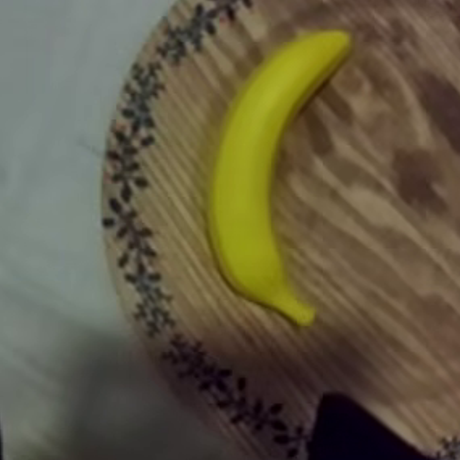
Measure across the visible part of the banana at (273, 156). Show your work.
True size ~ 14.6 cm
Opposite edges: (254, 302), (289, 40)
Size in pixels = sqrt((289 - 254)**2 + (302 - 40)**2) = 264 px
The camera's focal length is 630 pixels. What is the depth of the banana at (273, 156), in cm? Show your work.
Depth = focal length * true size / size in pixels = 630 * 14.6 / 264 = 34.8 cm
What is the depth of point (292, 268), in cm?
34.1
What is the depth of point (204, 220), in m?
0.356
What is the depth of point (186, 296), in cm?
35.7
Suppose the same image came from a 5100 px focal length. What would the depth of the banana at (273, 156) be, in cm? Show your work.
Depth = focal length * true size / size in pixels = 5100 * 14.6 / 264 = 282.0 cm
